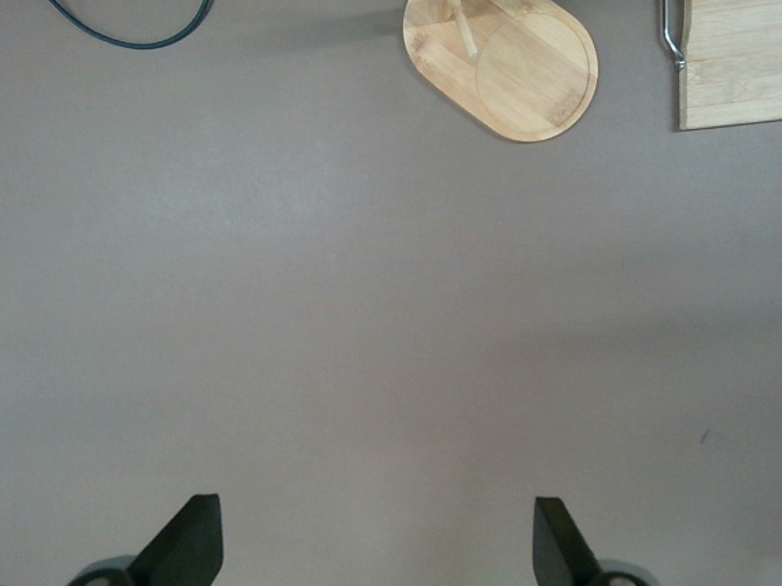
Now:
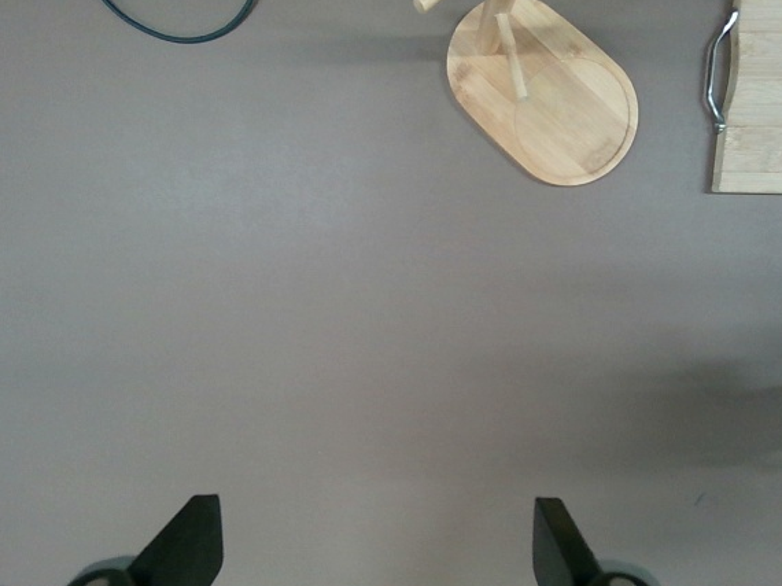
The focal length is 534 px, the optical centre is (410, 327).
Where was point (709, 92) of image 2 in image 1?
[666, 30]
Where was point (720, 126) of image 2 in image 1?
[681, 63]
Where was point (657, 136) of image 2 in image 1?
[620, 81]
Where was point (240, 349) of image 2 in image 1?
[239, 339]
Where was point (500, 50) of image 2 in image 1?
[452, 15]
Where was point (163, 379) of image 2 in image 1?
[170, 377]
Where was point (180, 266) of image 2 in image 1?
[172, 266]
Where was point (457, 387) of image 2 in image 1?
[453, 353]
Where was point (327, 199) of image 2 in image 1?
[304, 184]
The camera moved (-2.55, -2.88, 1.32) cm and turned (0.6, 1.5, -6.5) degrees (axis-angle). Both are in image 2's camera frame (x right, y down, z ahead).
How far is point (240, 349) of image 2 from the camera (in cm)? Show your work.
Same point in image 1: (239, 339)
Lens distortion: small
Corrected for the turn = (239, 339) rotated by (-0.6, -1.5, 6.5) degrees = (223, 324)
Parallax in y = 324 − 349 = -25 px
Pixels from centre = 324 − 327 = -3 px
Depth = (focal length × move down − pixels from centre × move ahead) / parallax = (534 × (-2.88) − (-3) × 1.32) / (-25) = (-1537.92 − (-3.96)) / (-25) = -1533.96 / (-25) = 61.4 cm
